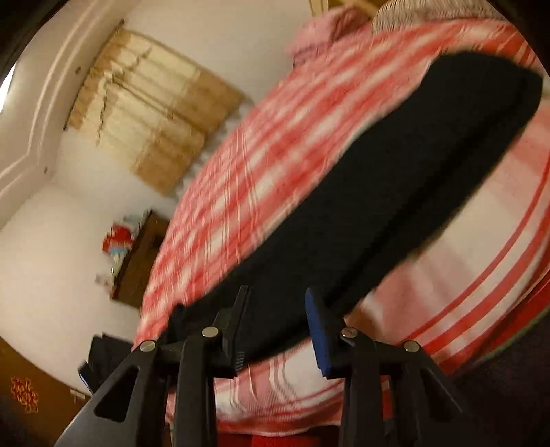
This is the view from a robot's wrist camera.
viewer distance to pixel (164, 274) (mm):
696
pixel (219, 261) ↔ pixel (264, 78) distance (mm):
2193
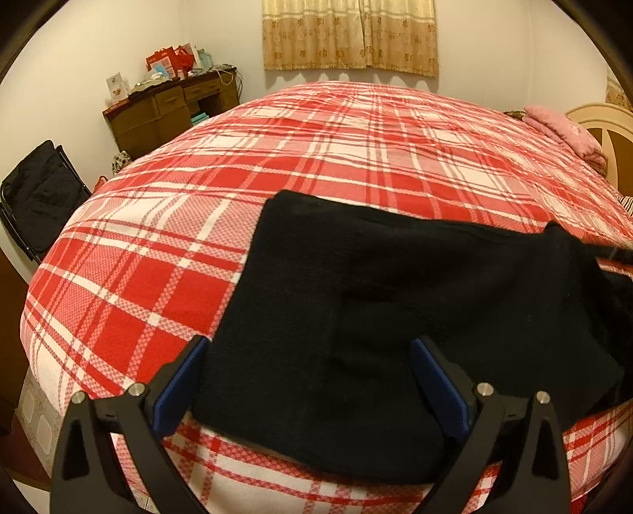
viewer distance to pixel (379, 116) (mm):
395
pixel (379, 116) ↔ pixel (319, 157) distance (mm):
270
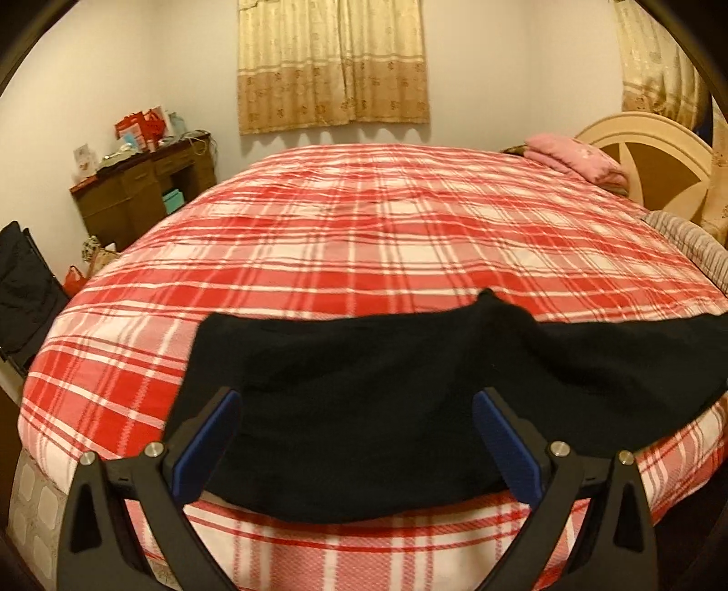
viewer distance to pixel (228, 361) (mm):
183
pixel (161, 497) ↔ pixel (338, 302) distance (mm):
230
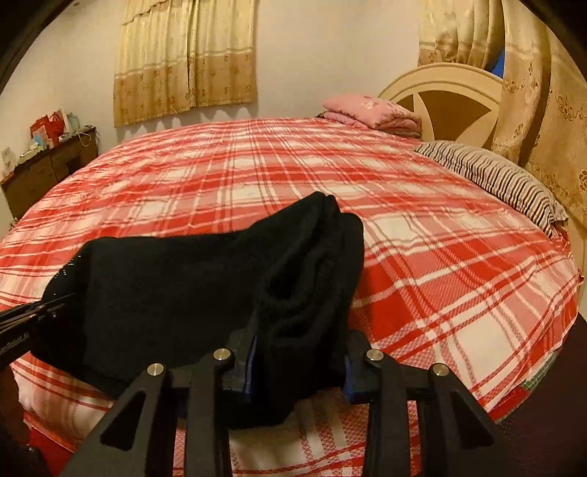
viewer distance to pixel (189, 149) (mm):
637
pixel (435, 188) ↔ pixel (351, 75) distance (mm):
2116
